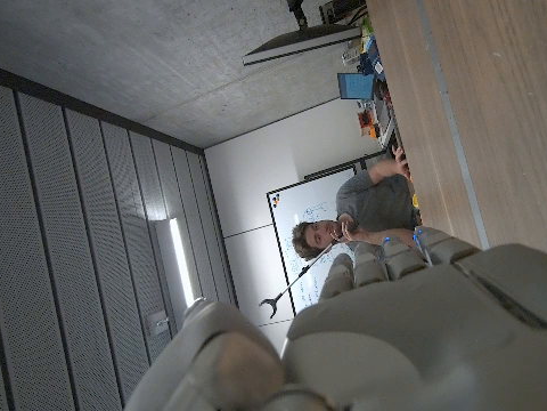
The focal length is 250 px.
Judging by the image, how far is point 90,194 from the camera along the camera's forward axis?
1549mm

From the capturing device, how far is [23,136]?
1.355 m

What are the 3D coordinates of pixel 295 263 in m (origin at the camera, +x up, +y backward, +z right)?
(-0.435, -2.042, 0.190)

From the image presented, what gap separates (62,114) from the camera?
60.67 inches

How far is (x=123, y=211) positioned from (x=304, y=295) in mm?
1355

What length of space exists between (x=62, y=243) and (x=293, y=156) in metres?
1.671

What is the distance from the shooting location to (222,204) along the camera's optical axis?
2557mm

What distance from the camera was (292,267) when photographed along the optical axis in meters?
2.047

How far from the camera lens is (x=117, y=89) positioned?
1.613 m

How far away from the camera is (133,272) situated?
162.9 cm

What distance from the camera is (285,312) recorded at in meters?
2.289

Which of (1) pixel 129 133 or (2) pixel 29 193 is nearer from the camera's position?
(2) pixel 29 193

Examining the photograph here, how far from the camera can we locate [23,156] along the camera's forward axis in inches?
52.26

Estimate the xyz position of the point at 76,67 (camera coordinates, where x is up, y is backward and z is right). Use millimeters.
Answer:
(614, -1407, -948)

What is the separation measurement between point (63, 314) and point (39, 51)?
3.542 ft

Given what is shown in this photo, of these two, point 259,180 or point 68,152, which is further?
point 259,180

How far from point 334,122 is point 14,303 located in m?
2.198

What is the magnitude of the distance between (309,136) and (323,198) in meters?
0.615

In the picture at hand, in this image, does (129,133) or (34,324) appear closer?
(34,324)

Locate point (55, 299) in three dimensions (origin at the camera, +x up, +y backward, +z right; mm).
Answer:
(-395, -1263, -973)

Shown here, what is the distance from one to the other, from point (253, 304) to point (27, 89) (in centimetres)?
194.3
